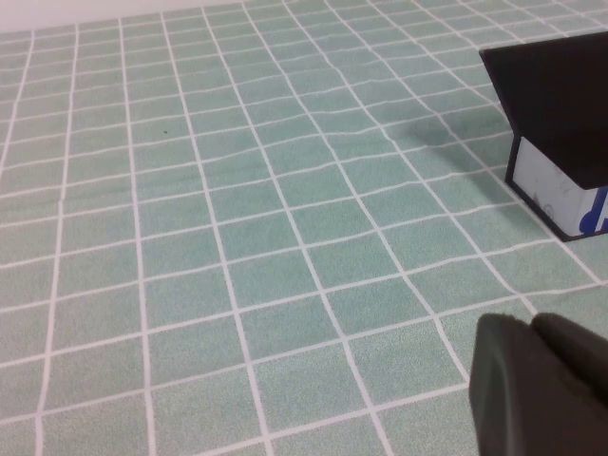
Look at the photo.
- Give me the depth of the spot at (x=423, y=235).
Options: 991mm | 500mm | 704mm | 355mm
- 355mm
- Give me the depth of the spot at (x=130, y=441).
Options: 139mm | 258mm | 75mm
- 258mm
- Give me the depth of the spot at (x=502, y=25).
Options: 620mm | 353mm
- 620mm
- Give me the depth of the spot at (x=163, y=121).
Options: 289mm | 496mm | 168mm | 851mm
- 496mm
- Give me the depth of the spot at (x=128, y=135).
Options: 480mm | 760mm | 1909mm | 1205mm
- 480mm
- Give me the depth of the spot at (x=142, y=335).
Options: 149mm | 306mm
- 306mm
